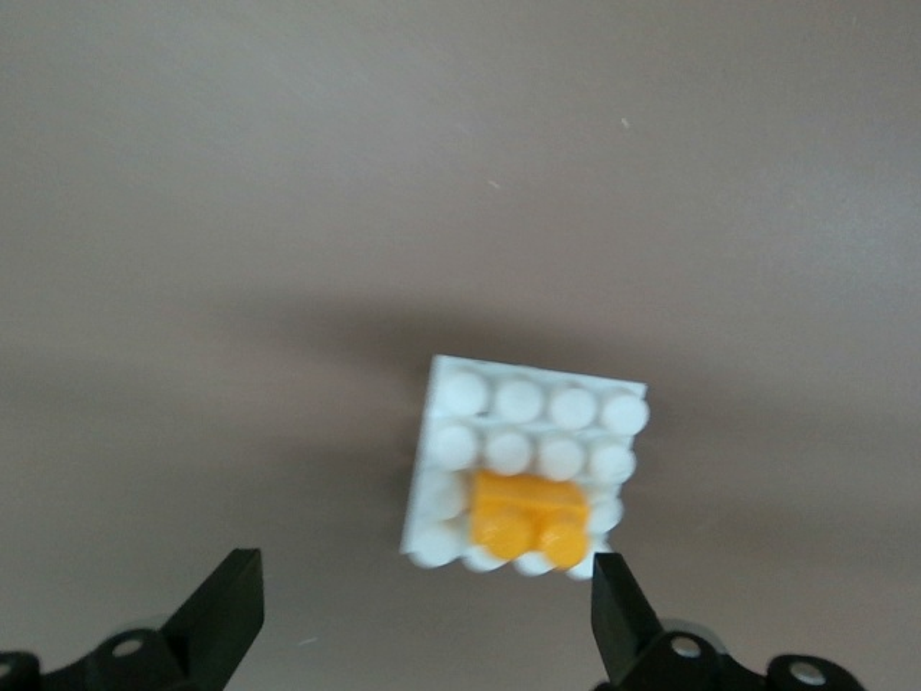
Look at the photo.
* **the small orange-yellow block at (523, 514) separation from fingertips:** 14 cm
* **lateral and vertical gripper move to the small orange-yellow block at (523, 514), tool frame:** right: 4 cm, down: 4 cm
